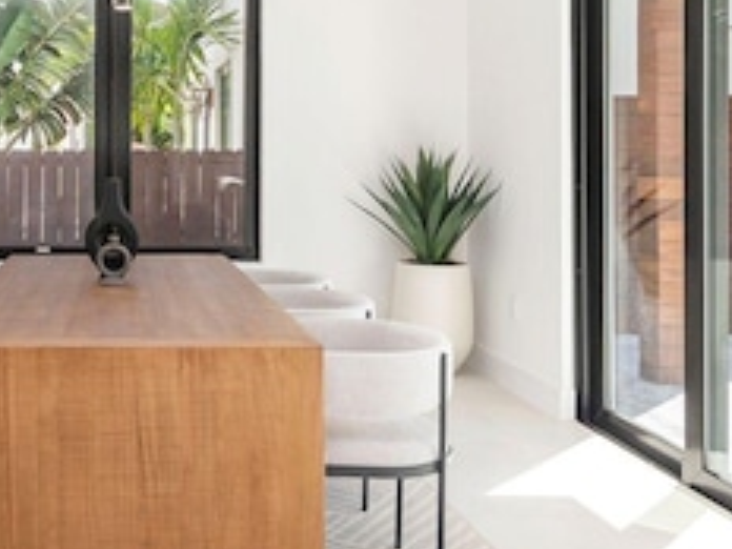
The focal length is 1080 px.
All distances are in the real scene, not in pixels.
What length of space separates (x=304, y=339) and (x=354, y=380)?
18 cm

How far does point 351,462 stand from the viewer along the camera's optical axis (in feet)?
8.98

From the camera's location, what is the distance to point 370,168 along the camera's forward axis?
19.5 feet

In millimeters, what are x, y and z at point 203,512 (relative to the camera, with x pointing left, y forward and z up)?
(369, 2451, -529)

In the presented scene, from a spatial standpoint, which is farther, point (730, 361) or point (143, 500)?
point (730, 361)

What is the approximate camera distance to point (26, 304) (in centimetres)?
293

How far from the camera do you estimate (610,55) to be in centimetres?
479

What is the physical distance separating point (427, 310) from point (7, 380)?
341 cm

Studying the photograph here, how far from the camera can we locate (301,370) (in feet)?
8.09

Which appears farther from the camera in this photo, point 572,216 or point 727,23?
point 572,216

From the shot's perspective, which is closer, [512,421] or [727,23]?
[727,23]

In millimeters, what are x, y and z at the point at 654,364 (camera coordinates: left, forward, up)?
(-1067, 4534, -326)

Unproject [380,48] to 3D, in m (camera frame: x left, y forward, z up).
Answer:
(-0.07, 5.90, 1.22)

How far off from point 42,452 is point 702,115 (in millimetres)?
2557

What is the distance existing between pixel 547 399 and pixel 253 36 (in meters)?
2.36

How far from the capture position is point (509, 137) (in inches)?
215

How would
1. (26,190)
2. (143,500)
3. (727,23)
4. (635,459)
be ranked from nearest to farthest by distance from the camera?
(143,500), (727,23), (635,459), (26,190)

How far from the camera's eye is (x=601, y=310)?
494cm

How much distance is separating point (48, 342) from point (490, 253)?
3636 mm

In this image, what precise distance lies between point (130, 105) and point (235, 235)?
91 cm

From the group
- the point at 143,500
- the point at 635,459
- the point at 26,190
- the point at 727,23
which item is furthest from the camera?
the point at 26,190

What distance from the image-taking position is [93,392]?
2.37 meters

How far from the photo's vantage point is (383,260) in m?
6.04
